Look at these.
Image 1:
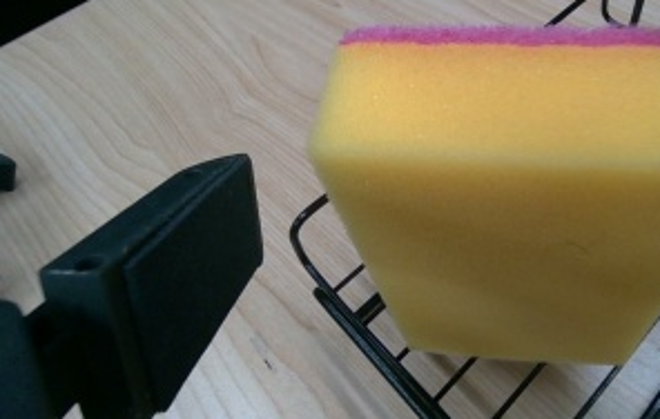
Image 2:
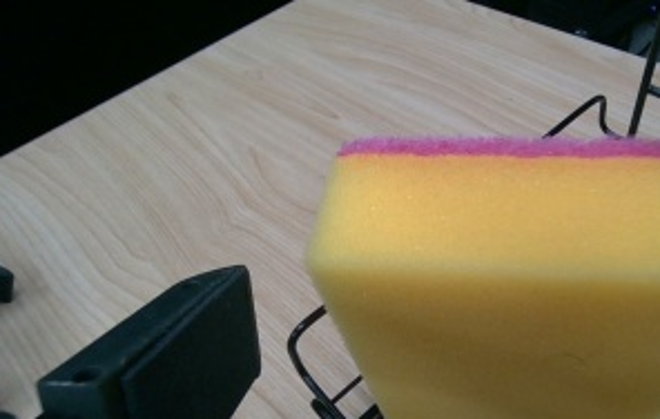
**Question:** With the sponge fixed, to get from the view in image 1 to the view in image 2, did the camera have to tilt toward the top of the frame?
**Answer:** yes

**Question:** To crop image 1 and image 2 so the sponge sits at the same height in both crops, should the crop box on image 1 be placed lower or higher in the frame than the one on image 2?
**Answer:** higher

